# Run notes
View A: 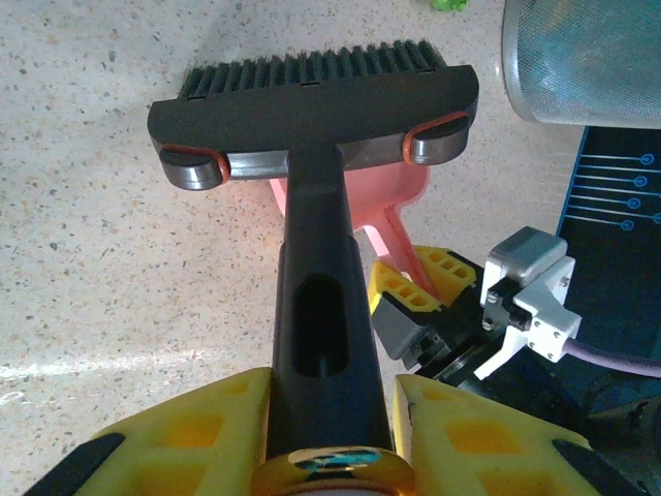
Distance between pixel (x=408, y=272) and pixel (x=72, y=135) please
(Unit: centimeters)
About 22.7 cm.

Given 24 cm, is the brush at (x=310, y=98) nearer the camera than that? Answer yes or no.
yes

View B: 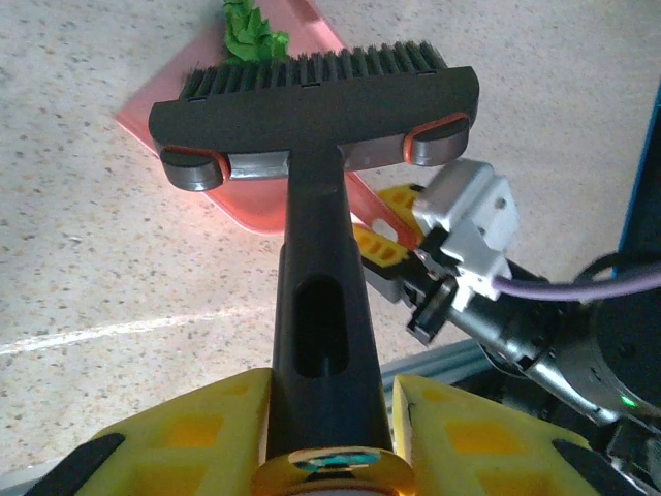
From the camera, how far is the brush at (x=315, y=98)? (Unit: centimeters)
Somewhere near 16.0 cm.

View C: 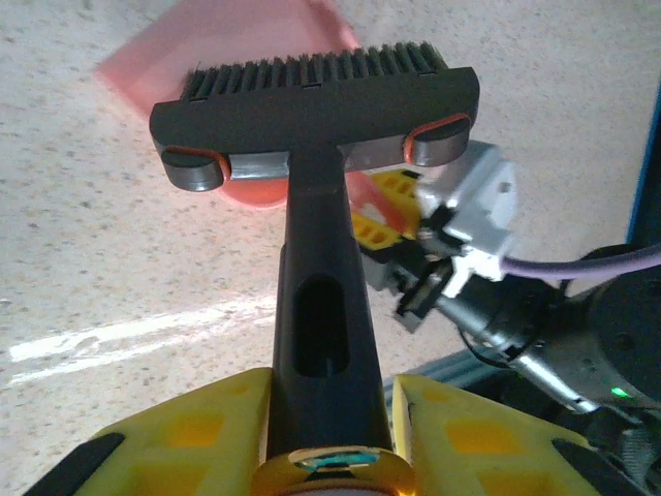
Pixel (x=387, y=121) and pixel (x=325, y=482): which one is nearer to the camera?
Looks like pixel (x=325, y=482).

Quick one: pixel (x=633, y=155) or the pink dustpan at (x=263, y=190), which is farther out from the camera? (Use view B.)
Pixel (x=633, y=155) sits farther back.

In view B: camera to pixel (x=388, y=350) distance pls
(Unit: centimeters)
Around 41.0 cm.

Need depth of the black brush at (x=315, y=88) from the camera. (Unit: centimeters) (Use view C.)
Maybe 16.1 cm.

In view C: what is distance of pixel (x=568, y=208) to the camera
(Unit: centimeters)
Estimated at 51.6 cm.

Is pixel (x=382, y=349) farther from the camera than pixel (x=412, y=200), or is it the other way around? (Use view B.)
I think pixel (x=382, y=349).

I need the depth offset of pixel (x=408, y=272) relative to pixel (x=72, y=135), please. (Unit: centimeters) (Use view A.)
9.3 cm.

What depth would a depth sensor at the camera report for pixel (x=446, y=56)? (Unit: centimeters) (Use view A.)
About 39.4 cm.

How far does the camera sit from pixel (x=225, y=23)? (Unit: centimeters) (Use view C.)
I'd say 24.6 cm.

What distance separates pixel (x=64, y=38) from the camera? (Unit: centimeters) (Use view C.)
About 20.6 cm from the camera.

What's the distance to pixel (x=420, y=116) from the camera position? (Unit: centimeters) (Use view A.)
Looks like 15.1 cm.

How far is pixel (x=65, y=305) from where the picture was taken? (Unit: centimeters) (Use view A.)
Maybe 22.2 cm.

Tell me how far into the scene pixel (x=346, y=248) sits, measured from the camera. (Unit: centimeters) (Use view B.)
About 11.0 cm from the camera.

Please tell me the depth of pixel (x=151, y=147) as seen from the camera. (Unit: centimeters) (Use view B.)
Its depth is about 24.0 cm.

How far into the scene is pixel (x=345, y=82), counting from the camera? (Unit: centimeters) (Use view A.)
About 16.3 cm.

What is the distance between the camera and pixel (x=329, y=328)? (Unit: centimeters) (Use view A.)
Its depth is about 9.2 cm.

